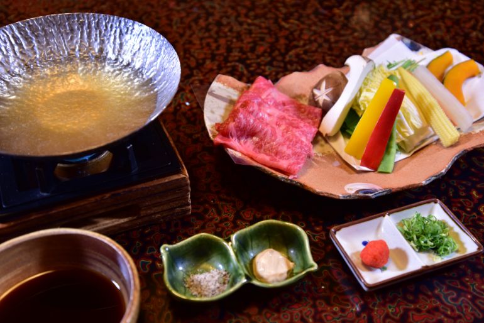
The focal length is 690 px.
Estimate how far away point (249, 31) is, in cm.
86.3
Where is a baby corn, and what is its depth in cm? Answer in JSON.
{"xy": [429, 109], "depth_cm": 70.0}
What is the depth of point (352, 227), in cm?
59.8
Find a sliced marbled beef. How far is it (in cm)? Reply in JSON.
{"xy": [271, 128], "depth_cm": 66.3}
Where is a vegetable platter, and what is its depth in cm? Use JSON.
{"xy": [345, 117], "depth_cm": 69.6}
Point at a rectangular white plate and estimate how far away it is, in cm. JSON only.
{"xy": [399, 244], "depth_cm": 59.1}
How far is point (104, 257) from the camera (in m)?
0.52
